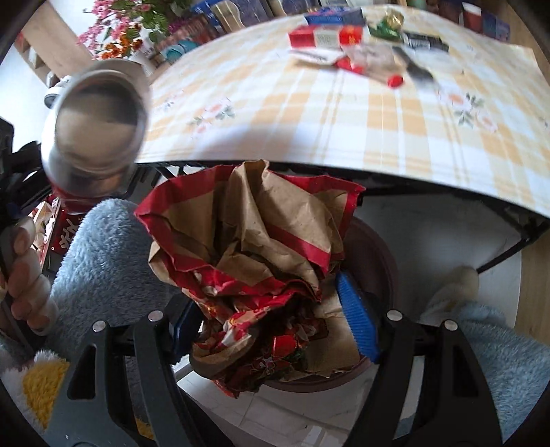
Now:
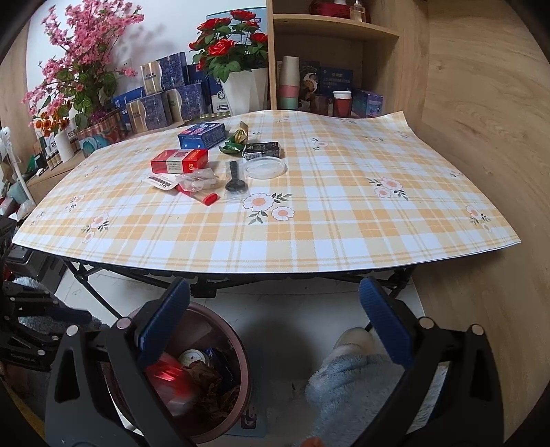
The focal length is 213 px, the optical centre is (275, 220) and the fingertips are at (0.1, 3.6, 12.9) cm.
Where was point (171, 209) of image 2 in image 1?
[338, 88]
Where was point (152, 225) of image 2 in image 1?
[314, 105]
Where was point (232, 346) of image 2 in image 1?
[388, 272]
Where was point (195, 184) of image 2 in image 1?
[371, 57]
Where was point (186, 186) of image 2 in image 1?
[356, 60]
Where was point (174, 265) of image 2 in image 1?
[379, 164]
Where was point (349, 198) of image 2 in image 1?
[532, 127]
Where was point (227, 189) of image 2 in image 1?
[409, 74]
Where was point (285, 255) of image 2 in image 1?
[509, 179]
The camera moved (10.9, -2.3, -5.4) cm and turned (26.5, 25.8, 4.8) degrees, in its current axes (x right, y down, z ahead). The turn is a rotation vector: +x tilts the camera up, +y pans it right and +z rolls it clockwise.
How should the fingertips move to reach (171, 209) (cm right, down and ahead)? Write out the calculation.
Same point in image 1: (338, 88)
Lens distortion: too large to triangulate
Depth ≈ 27.0 cm
Right of the camera ≈ -14.5 cm
Down from the camera ≈ -1.5 cm
From the fingertips = (right, down, depth) − fingertips = (-14.5, -1.5, 27.0) − (0.1, 3.6, 12.9) = (-14.6, -5.1, 14.1) cm
Would the fingertips close on that exact spot? no
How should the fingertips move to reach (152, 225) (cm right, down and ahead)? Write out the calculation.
Same point in image 1: (314, 105)
Lens distortion: too large to triangulate
Depth ≈ 24.7 cm
Right of the camera ≈ -16.3 cm
Down from the camera ≈ 0.6 cm
From the fingertips = (right, down, depth) − fingertips = (-16.3, 0.6, 24.7) − (0.1, 3.6, 12.9) = (-16.4, -3.0, 11.8) cm
Would the fingertips close on that exact spot? no
